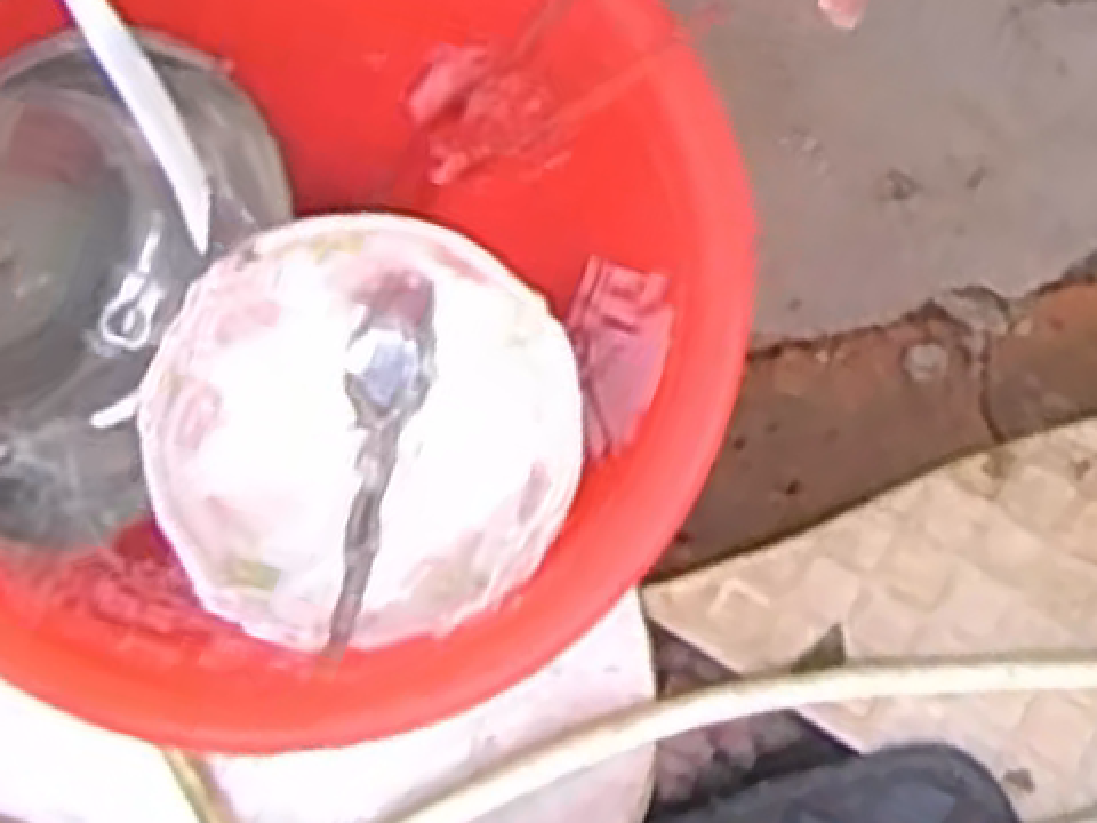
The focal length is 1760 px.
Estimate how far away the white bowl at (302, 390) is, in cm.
71.3
